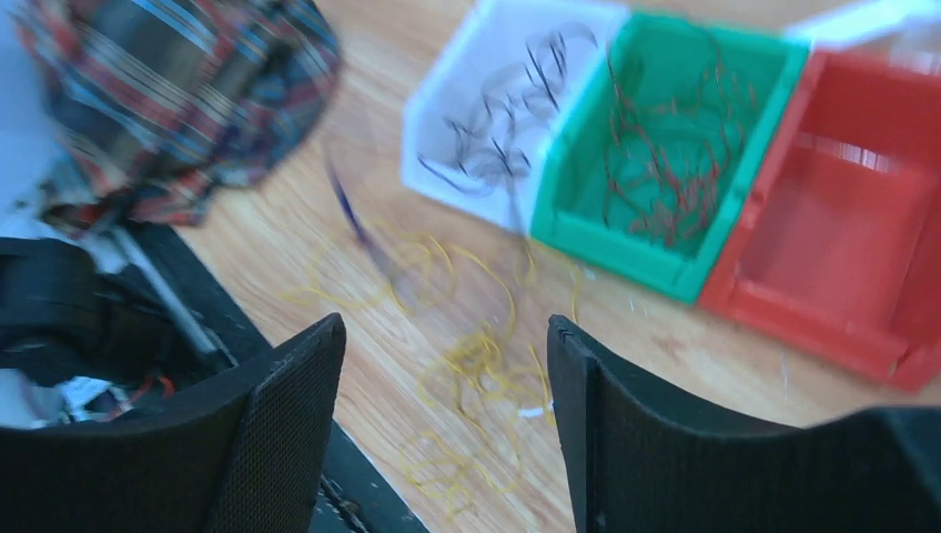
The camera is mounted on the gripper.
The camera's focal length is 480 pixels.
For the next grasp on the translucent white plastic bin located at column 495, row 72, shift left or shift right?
right

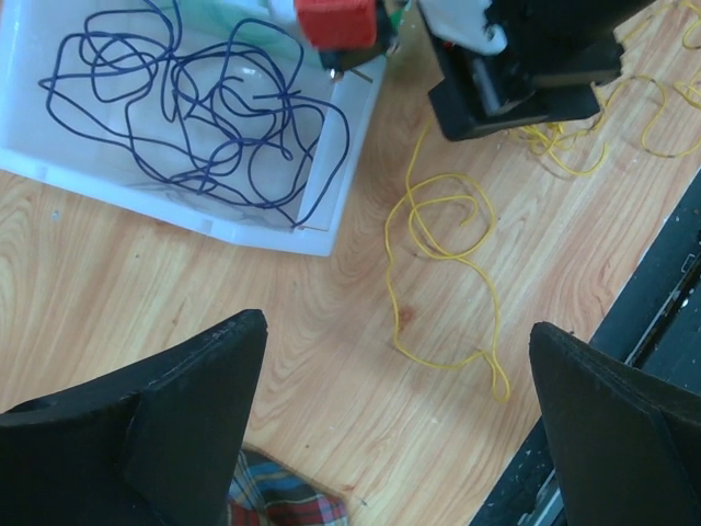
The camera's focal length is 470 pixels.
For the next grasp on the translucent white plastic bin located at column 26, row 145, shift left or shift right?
left

